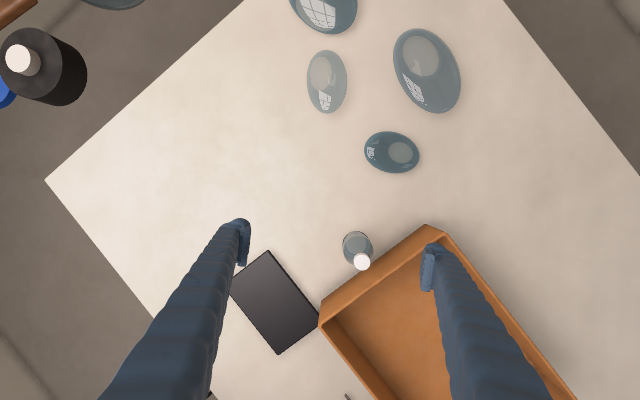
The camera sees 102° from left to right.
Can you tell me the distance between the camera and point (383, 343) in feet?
2.19

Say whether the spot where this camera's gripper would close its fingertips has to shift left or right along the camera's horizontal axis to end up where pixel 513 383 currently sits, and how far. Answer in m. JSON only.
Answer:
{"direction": "right", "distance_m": 0.045}

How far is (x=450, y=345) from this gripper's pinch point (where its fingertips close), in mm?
177

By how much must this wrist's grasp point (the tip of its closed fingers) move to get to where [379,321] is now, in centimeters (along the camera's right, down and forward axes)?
(13.6, 25.4, 36.7)

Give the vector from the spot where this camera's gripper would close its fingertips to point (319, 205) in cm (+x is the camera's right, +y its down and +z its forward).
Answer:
(-1.8, -4.4, 36.8)

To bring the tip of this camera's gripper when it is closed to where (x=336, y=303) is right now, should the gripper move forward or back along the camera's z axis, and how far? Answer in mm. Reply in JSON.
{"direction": "forward", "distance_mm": 290}

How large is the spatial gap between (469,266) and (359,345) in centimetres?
34.5

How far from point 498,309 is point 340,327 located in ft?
1.18

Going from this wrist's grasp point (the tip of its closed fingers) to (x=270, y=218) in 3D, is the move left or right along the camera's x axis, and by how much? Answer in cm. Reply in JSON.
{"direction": "left", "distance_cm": 14.5}

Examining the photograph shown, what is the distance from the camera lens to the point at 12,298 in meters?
1.54

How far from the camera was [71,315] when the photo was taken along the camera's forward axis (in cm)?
151.8

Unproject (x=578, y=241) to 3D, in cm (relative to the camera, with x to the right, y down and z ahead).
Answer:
(62.8, 10.1, 63.0)

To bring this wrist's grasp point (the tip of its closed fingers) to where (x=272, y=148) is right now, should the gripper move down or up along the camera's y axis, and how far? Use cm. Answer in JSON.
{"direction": "up", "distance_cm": 19.0}

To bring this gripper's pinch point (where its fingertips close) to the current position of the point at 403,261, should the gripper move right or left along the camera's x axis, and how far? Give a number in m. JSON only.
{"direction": "right", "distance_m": 0.158}

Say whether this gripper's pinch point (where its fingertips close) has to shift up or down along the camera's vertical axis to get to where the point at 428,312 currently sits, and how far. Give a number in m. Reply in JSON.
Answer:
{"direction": "down", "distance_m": 0.227}

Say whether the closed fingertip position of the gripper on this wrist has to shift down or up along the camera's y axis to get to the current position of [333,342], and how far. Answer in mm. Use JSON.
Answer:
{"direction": "down", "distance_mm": 251}

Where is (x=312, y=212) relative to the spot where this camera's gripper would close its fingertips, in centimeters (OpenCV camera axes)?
(-3.6, -2.6, 37.0)

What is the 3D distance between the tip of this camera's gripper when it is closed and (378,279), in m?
0.29

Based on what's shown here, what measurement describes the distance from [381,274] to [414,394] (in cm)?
37.7

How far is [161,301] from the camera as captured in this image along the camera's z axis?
70.7 centimetres
